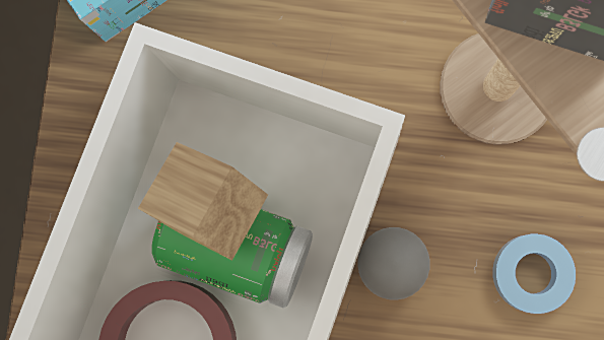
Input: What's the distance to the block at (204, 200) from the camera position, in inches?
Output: approximately 22.7 inches
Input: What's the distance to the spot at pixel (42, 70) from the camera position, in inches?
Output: approximately 44.3 inches
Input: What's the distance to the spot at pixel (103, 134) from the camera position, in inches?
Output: approximately 23.8 inches
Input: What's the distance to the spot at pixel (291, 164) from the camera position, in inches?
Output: approximately 28.0 inches
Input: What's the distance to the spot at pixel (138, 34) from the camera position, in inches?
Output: approximately 24.0 inches
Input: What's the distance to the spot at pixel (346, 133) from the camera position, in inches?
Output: approximately 27.0 inches
